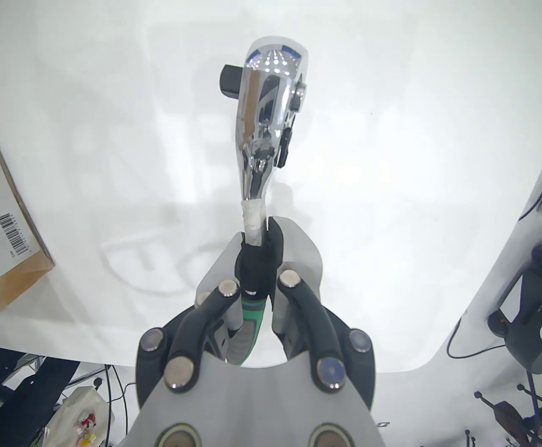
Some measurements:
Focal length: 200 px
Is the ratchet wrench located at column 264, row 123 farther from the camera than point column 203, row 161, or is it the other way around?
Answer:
point column 203, row 161
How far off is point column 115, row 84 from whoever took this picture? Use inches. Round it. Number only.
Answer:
4
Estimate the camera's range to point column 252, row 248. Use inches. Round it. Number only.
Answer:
4
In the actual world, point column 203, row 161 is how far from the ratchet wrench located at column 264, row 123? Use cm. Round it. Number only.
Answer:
8
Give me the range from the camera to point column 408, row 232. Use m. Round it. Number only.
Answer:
0.16
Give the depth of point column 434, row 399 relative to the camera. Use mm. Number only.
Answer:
1542
